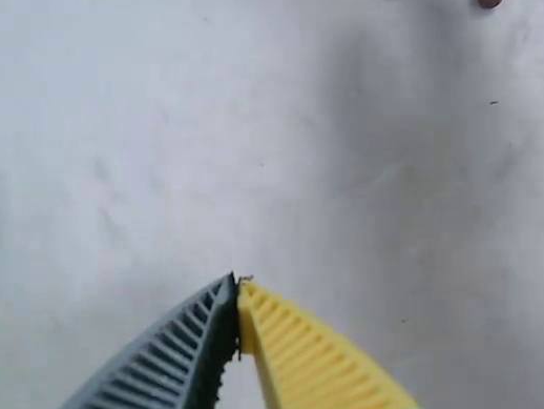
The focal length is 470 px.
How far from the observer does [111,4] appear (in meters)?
0.22

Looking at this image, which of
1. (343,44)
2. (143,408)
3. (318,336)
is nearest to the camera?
(143,408)

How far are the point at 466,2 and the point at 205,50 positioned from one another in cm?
11.0

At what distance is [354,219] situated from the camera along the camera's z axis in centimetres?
16.8

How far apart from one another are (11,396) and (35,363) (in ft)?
0.04

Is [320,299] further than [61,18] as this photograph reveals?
No

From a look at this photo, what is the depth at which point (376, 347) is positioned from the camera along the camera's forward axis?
0.499 feet

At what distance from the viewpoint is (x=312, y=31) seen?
0.655 ft

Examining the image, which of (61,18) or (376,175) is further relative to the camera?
(61,18)

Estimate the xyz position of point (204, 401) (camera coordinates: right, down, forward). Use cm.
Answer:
(-1.3, 3.8, 9.3)

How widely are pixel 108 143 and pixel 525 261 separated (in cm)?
15.8

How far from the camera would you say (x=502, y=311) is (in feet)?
0.50

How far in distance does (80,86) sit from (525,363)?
0.20 meters

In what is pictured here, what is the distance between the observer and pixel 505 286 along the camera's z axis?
0.509ft

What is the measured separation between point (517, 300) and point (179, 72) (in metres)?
0.15

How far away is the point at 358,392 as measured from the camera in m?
0.09

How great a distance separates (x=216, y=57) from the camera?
0.657 feet

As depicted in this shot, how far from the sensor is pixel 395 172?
17.3 cm

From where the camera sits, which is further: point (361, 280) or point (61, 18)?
point (61, 18)

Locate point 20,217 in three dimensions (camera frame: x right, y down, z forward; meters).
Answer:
(-0.096, 0.005, 0.181)

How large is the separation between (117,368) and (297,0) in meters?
0.17

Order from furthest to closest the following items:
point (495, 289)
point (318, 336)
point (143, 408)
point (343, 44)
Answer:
point (343, 44) > point (495, 289) > point (318, 336) > point (143, 408)

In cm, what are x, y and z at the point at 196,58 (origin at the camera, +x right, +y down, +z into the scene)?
(-3.2, -6.2, 20.1)
